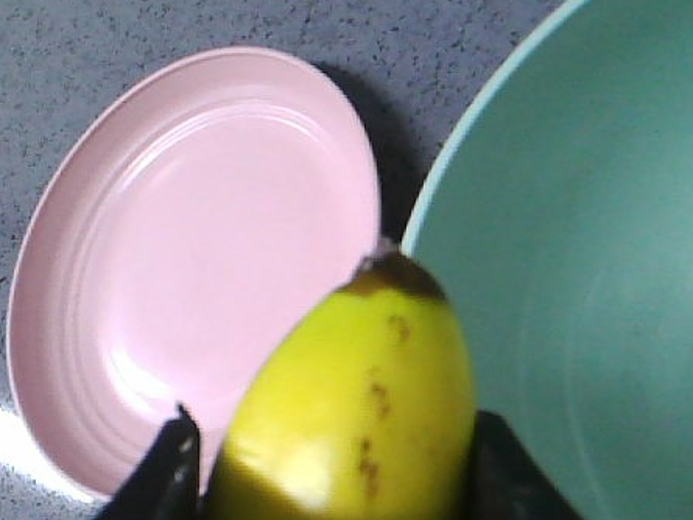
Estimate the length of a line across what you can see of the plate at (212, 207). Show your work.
Physical size ≈ 19.6 cm
Opposite edges: (39, 446), (317, 70)
Size in the image = √((317 - 39)² + (446 - 70)²) = 468 px
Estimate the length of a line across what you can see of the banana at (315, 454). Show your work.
Physical size ≈ 3.0 cm
Opposite edges: (225, 440), (462, 479)
Size in the image = √((462 - 225)² + (479 - 440)²) = 240 px
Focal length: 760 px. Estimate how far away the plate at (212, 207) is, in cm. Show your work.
Distance = focal length · physical size / size in the image = 760 · 19.6 / 468 = 31.8 cm
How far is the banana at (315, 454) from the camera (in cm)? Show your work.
Distance = focal length · physical size / size in the image = 760 · 3.0 / 240 = 9.5 cm
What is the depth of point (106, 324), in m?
0.362
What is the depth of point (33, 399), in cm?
34.2
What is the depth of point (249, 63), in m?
0.340
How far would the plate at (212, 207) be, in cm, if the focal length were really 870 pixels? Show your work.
Distance = focal length · physical size / size in the image = 870 · 19.6 / 468 = 36.4 cm
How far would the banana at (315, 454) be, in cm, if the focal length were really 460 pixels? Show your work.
Distance = focal length · physical size / size in the image = 460 · 3.0 / 240 = 5.8 cm
